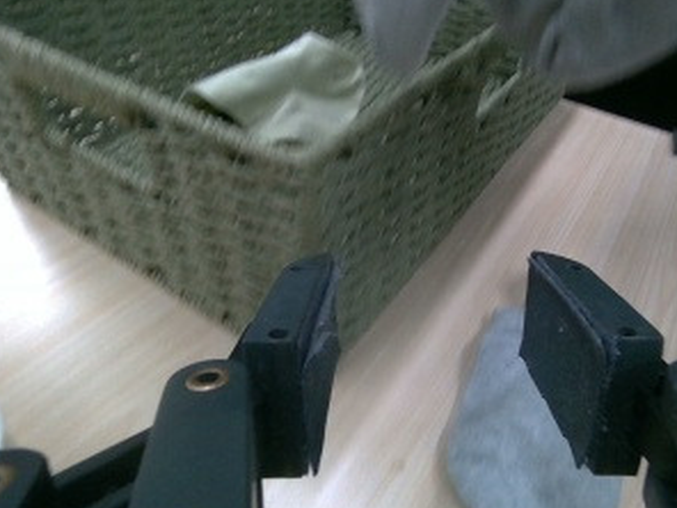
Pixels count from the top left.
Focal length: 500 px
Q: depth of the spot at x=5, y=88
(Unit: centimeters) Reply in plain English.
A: Seen from the camera, the spot at x=5, y=88 lies at a depth of 25.2 cm.
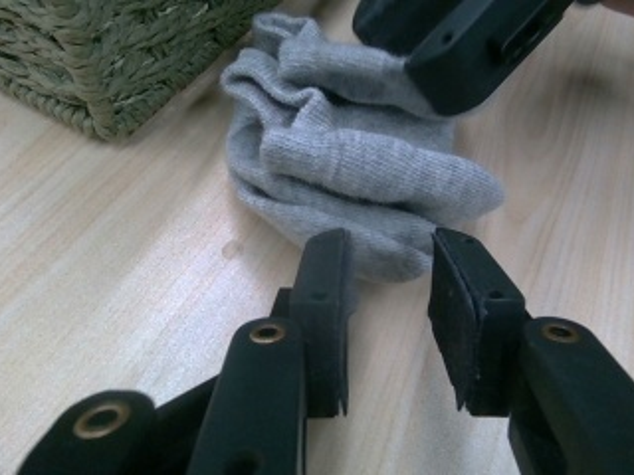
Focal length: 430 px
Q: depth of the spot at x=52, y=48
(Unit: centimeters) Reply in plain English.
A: Seen from the camera, the spot at x=52, y=48 lies at a depth of 11.4 cm.
